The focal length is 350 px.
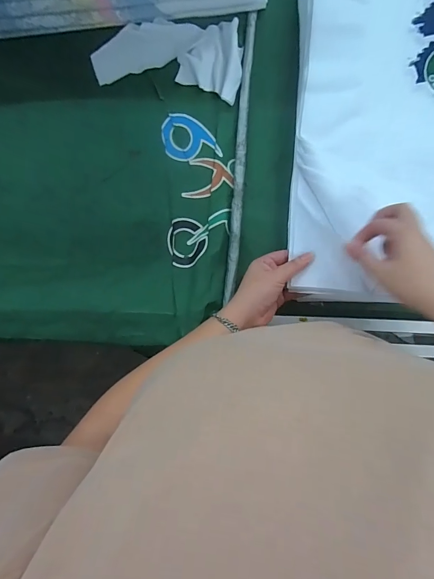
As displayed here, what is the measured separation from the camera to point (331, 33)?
0.465m

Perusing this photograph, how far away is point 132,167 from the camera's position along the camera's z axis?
537mm

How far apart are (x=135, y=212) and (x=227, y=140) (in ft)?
0.582

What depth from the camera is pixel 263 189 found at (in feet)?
1.743

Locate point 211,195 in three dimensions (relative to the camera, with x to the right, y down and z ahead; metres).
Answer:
(-0.008, -0.143, 0.525)

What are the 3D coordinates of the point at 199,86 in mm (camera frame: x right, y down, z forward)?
(-27, -307, 522)

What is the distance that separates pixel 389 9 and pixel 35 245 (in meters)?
0.609

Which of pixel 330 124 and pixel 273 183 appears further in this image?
pixel 273 183

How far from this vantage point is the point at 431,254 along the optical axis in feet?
1.156

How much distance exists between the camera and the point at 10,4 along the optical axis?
1.593 feet

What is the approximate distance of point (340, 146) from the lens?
46.8cm

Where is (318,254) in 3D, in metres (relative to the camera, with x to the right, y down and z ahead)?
(0.135, -0.046, 0.461)

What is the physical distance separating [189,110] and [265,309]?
32.9 cm

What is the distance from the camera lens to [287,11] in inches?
20.55

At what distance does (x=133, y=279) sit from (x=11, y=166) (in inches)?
10.75

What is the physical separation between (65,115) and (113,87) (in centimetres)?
8.9

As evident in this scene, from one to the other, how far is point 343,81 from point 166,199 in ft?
0.967

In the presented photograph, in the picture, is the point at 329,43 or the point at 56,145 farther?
the point at 56,145

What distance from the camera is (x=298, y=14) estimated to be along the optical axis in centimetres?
51.3

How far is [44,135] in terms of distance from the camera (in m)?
0.553
